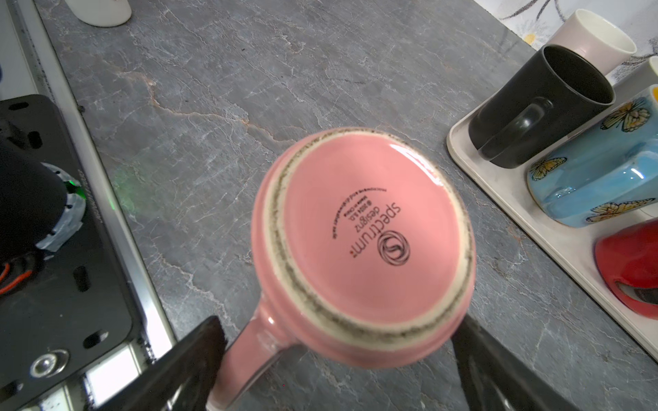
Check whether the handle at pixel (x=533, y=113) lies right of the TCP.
Yes
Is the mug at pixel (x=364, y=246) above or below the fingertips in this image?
Above
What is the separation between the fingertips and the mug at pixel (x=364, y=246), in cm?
4.1 cm
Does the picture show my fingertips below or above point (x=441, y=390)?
Above
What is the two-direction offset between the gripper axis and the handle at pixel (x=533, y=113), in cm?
Right by 17.9 cm; up by 5.9 cm
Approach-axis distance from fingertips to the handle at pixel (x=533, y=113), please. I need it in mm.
160 mm
